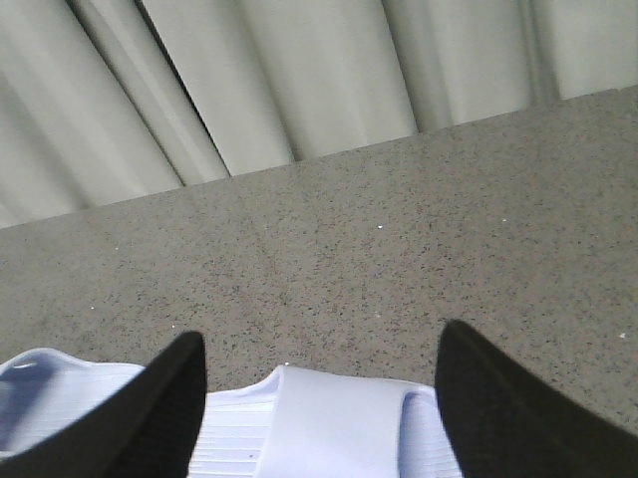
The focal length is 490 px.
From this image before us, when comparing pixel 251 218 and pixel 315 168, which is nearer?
pixel 251 218

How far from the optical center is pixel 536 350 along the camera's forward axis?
33.6 centimetres

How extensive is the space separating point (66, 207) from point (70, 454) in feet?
2.557

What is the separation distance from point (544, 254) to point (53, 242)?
637 millimetres

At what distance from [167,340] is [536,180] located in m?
0.384

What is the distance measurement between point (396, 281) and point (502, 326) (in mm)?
100

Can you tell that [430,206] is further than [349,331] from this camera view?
Yes

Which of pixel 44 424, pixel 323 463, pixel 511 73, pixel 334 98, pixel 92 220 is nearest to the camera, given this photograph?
pixel 323 463

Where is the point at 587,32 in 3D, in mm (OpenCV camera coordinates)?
(285, -211, 529)

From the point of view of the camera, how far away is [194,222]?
0.618 meters

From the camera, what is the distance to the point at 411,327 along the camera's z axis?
38.4 centimetres

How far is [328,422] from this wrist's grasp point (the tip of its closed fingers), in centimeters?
18.5

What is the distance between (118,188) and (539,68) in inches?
23.28

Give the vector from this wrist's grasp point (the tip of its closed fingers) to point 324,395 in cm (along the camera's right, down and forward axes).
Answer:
(0.0, 7.1, 18.2)

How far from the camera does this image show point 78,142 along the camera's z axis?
693mm

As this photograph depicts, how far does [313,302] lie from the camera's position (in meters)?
0.440

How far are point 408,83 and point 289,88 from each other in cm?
14.8

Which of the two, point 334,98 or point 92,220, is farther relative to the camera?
point 92,220

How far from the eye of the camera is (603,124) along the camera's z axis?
51.4cm

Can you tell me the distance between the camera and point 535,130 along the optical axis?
1.782ft

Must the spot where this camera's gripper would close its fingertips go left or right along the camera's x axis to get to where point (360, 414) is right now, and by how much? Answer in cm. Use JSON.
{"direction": "right", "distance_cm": 2.1}

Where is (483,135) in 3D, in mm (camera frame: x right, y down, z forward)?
(186, -107, 567)

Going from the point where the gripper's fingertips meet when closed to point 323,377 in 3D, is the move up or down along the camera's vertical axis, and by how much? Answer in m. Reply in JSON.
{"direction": "down", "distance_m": 0.065}

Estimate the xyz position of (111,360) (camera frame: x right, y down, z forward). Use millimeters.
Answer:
(-199, 124, 462)

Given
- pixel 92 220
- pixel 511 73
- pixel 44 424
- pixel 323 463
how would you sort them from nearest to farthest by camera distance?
pixel 323 463, pixel 44 424, pixel 511 73, pixel 92 220

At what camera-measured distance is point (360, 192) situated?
1.818 ft

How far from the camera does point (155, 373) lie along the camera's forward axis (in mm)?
91
